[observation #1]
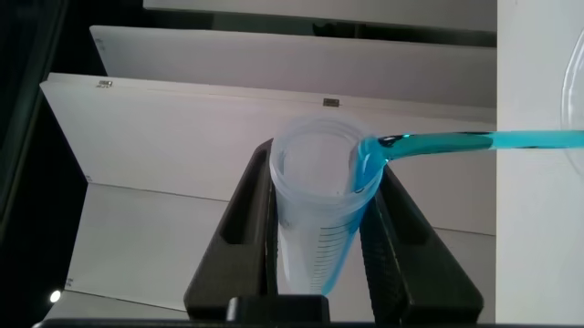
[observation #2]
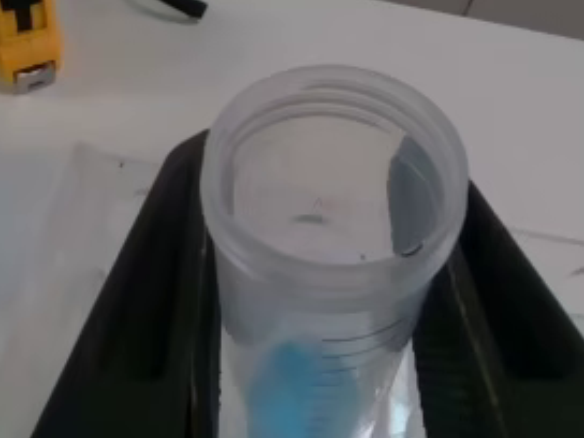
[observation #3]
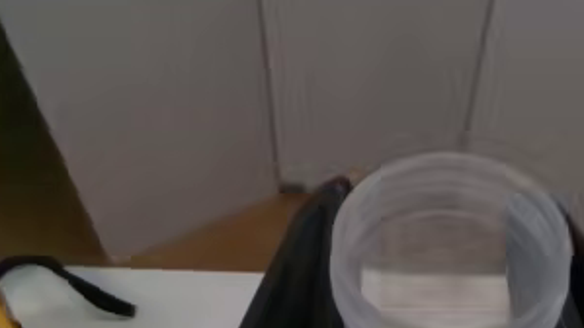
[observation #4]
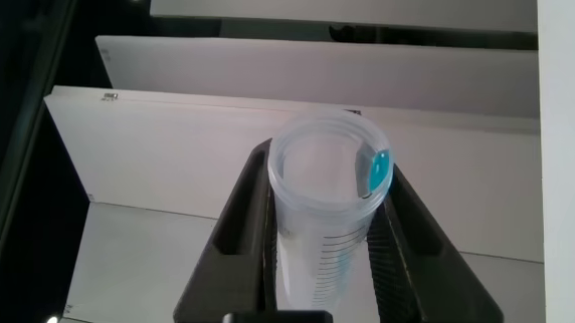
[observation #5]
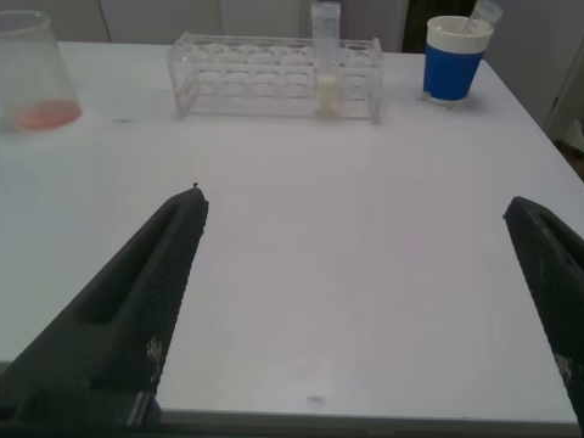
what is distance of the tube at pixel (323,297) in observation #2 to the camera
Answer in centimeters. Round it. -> 9cm.
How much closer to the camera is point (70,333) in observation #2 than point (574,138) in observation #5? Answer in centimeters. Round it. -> 134cm.
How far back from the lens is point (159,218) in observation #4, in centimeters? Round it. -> 115cm.
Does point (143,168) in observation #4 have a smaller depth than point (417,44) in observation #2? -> No.
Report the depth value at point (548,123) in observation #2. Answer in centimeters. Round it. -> 30cm.
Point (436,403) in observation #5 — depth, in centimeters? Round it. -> 21cm.
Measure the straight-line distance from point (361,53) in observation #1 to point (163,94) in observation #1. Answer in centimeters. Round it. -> 62cm.
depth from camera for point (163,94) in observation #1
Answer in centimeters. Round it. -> 86cm.
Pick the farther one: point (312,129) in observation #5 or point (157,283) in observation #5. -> Point (312,129) in observation #5.
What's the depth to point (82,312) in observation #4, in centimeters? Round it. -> 112cm.
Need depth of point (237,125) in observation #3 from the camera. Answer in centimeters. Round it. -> 127cm.
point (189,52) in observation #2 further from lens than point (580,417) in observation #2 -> Yes.
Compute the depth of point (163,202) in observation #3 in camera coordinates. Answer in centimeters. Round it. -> 130cm.
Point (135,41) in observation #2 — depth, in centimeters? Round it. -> 29cm.
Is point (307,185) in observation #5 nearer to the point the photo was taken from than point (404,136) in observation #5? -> Yes.
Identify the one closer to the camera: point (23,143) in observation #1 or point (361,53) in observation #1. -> Point (361,53) in observation #1.
